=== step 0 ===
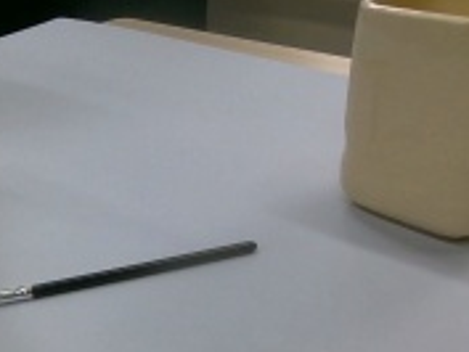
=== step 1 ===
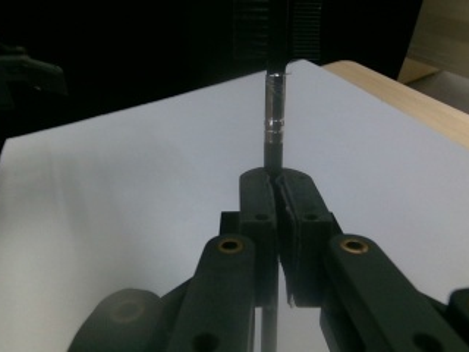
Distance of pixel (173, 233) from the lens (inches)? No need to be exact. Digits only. 12
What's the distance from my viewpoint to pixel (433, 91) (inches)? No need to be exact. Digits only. 66
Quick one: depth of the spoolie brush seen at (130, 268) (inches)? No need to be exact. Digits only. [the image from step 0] 11
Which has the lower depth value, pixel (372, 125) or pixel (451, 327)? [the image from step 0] pixel (451, 327)
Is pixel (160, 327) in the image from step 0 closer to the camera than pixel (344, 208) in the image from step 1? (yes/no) yes
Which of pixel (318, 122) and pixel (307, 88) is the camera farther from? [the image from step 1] pixel (307, 88)
